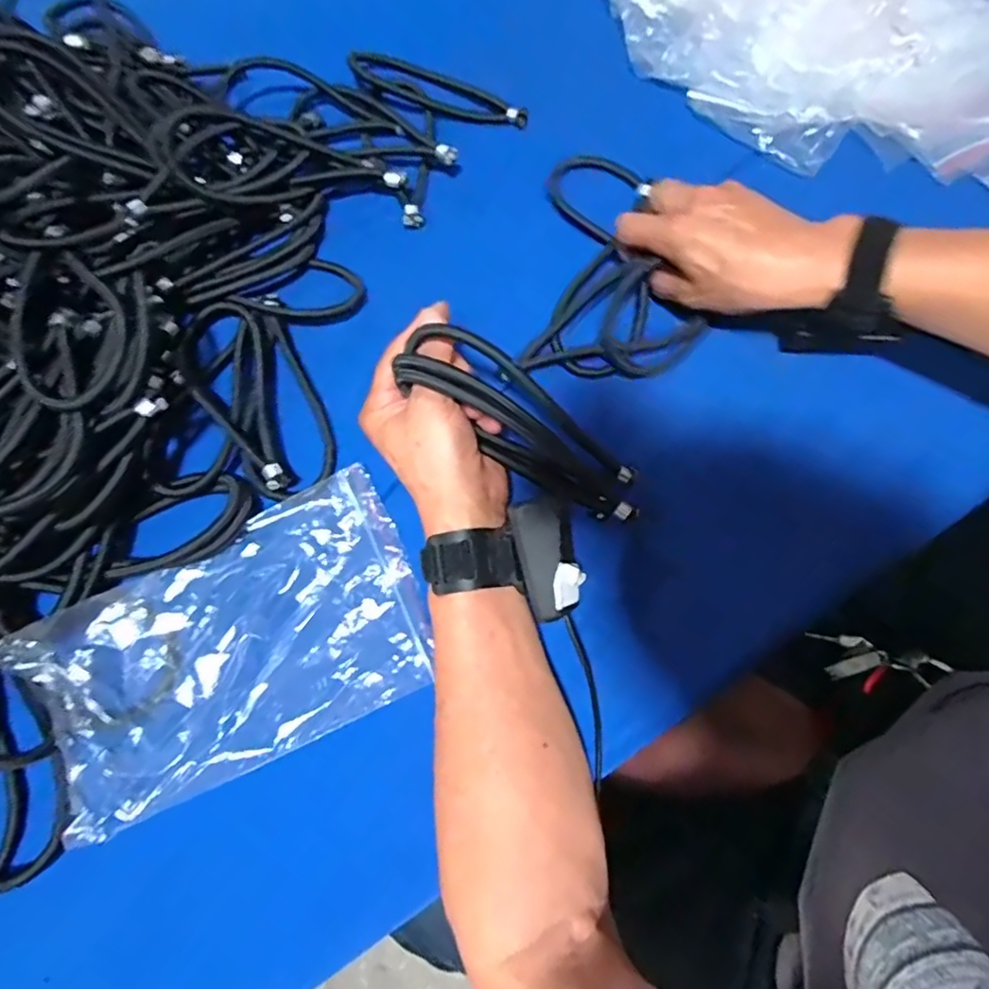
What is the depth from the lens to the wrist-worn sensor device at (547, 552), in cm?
34.1
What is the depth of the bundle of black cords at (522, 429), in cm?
36.7
